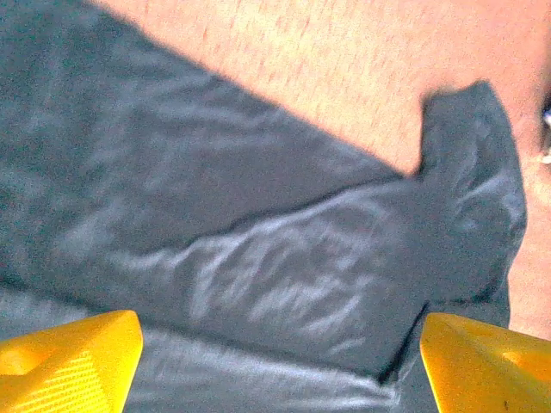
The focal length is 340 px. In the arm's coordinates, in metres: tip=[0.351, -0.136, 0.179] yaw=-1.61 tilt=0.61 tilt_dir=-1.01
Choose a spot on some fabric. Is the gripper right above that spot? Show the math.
Fabric: pixel (280, 262)
Where the gripper would land: (164, 225)
Error right in the picture ≈ 0.095 m
Error up in the picture ≈ -0.041 m
Picture right, in the arm's axes = (cos(yaw), sin(yaw)) = (cos(-1.61), sin(-1.61)) = (-0.039, -0.999)
Picture up, in the arm's axes = (-sin(yaw), cos(yaw)) = (0.999, -0.039)
Move = error right * picture right + error up * picture up = 0.095 * (-0.039, -0.999) + (-0.041) * (0.999, -0.039) = (-0.045, -0.093) m
Target = tip + move = (0.351, -0.136) + (-0.045, -0.093) = (0.306, -0.229) m
Length of the move = sqrt((-0.045)^2 + (-0.093)^2) = 0.103 m
Lined up (within 0.02 m)? 0.103 >= 0.02, so no
